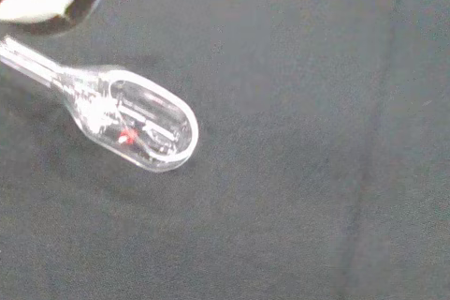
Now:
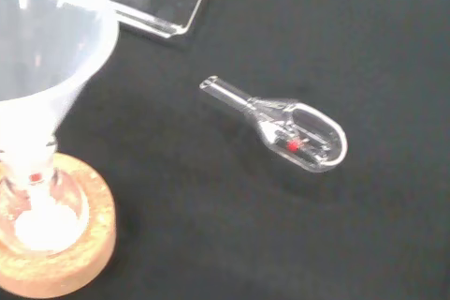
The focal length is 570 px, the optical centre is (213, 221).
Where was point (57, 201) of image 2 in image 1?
out of view
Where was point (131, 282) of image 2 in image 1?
out of view
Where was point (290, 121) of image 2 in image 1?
[114, 99]
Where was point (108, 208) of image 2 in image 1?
out of view
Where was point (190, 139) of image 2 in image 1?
out of view
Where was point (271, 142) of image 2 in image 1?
[93, 130]
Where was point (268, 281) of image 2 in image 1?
out of view
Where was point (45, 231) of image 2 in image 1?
out of view
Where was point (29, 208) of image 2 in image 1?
out of view
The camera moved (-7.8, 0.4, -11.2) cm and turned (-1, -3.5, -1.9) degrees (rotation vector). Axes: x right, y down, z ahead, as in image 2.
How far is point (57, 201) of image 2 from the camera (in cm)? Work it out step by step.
Match in image 1: out of view, so can't triangulate
Estimated depth ≈ 29.9 cm
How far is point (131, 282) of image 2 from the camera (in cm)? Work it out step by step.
Match in image 1: out of view, so can't triangulate
Estimated depth ≈ 33.5 cm
